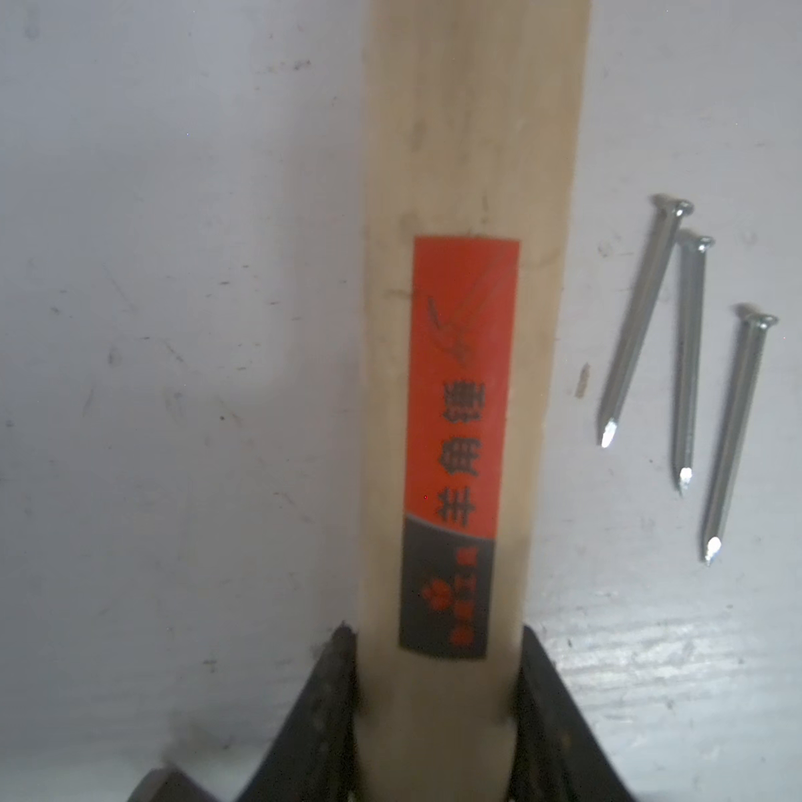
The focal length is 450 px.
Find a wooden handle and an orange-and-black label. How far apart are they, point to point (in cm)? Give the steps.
Wooden handle: at (475, 68), depth ≈ 6.2 cm
Orange-and-black label: at (466, 269), depth ≈ 6.5 cm
Offset in the image plane ≈ 2.5 cm
Depth offset = 6.5 − 6.2 = 0.3 cm
Total distance = √(offset in the image plane² + depth offset²) = √(2.5² + 0.3²) = 2.5 cm
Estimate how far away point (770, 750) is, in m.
0.112
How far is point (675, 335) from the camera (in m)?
0.116
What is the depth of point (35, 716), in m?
0.108
